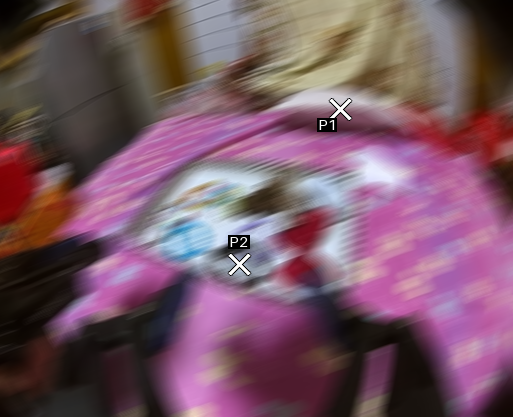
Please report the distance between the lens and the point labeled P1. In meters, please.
Looking through the camera, the point labeled P1 is about 0.406 m away.
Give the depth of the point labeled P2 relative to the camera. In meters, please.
From the viewpoint of this photo, the point labeled P2 is 0.252 m away.
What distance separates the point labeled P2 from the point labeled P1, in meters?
The 3D distance between the point labeled P2 and the point labeled P1 comes to 0.450 m.
